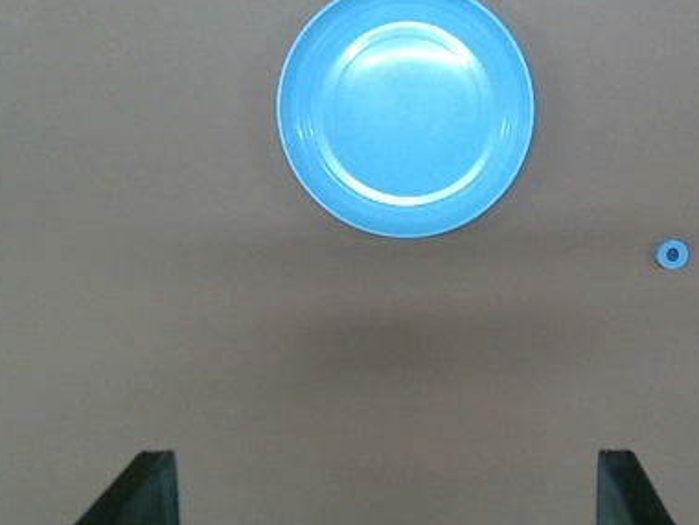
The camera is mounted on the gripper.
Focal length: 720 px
If the end effector travels 33 in straight along where it's pointed, does it stop short of the blue plate near (x=407, y=107)?
no
For the blue plate near (x=407, y=107), give the up-or-down offset from the gripper's boresight in the wrist image. (in inches) Count up as positive.
3.8
